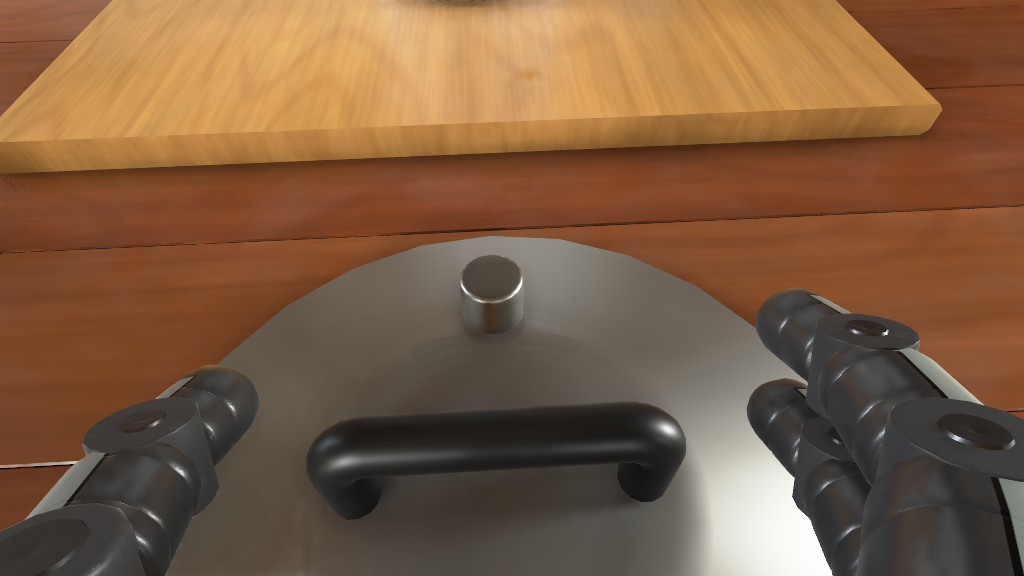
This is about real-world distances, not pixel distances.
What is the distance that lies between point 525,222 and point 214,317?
0.534 feet

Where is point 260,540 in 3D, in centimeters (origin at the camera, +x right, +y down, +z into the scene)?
(-7.7, 7.7, 16.5)

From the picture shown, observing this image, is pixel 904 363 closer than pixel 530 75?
Yes

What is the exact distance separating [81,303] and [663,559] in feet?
0.938

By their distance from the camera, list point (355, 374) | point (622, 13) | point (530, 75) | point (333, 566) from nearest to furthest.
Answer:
point (333, 566)
point (355, 374)
point (530, 75)
point (622, 13)

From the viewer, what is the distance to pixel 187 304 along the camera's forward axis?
0.866ft

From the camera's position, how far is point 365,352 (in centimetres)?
20.8

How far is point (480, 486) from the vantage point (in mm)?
168

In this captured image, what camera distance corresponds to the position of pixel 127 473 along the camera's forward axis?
8.6 centimetres

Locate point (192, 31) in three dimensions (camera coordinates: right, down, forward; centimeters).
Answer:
(-23.6, -18.9, 39.9)

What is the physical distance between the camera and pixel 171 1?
17.03 inches

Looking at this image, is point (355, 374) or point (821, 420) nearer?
point (821, 420)

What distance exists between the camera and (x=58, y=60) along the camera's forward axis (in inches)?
14.71

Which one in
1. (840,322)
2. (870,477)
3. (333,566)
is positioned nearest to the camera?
(870,477)

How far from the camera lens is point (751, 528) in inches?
6.57

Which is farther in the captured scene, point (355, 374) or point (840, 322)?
point (355, 374)

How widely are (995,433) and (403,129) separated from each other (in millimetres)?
305

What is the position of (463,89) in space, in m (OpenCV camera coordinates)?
(-0.031, -0.126, 0.344)

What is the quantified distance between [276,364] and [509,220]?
0.142m

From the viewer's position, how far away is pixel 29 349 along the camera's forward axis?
0.814 feet

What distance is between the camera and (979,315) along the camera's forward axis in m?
0.255

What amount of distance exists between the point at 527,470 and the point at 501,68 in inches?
10.97

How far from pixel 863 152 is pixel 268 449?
36.3cm
